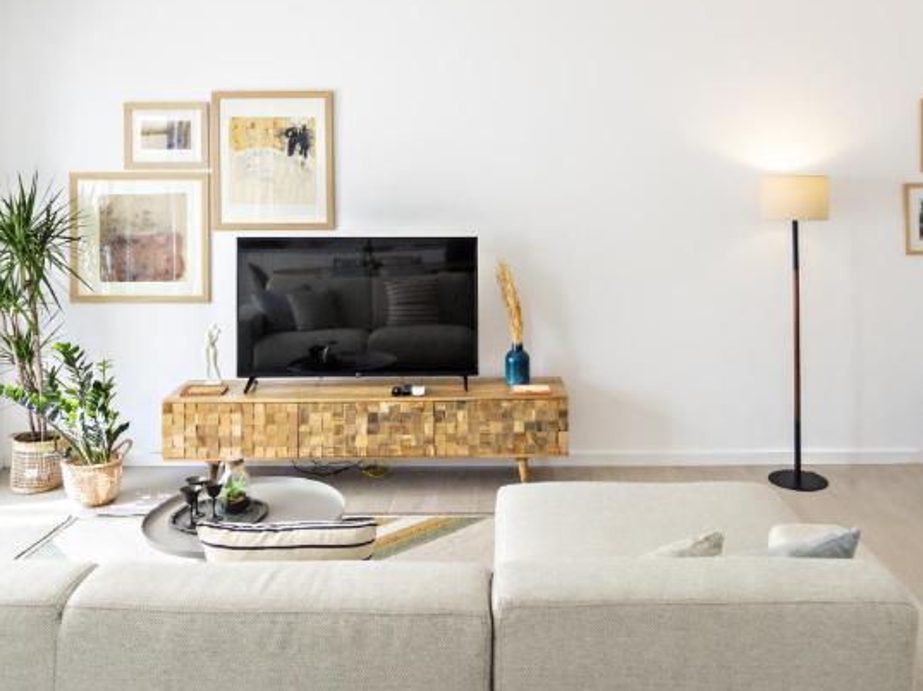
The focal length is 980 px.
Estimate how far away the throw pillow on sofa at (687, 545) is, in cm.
219.9
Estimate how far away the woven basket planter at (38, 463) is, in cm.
491.0
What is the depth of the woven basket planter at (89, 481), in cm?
470.7
